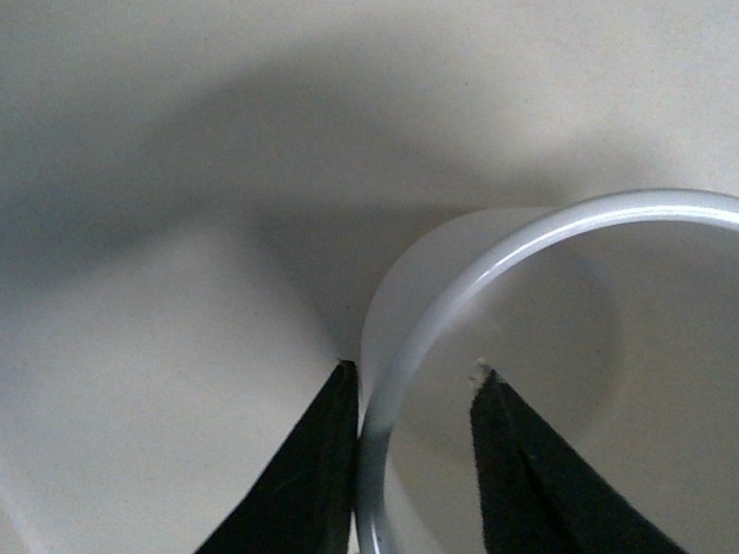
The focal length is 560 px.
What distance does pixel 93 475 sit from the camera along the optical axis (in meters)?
0.162

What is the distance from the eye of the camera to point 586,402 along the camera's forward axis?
0.172m

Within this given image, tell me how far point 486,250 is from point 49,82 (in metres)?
0.139

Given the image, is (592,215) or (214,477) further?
(214,477)

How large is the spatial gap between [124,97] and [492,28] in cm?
10.6

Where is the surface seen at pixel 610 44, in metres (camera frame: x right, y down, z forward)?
(0.070, -0.067, 0.160)

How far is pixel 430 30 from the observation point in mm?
158

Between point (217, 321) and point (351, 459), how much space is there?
91 millimetres

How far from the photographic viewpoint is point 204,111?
0.156 m

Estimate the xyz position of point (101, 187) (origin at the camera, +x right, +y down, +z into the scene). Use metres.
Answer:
(-0.076, -0.025, 0.157)

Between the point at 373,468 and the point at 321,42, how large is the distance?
0.120 metres

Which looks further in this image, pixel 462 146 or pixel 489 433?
pixel 462 146

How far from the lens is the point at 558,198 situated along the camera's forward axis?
16.2cm

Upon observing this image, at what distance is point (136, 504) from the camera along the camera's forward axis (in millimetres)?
164

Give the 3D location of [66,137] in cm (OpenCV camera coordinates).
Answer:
(-8.5, -3.9, 15.5)

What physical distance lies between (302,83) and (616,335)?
11.7cm

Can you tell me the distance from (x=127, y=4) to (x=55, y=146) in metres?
0.045

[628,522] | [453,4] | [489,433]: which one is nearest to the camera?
[628,522]

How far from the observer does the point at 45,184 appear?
15.6 cm

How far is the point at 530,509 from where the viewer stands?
0.074 m

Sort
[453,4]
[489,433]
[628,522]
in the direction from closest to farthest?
[628,522]
[489,433]
[453,4]

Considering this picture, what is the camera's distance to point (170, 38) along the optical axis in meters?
0.154

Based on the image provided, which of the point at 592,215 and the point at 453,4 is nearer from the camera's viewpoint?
the point at 592,215
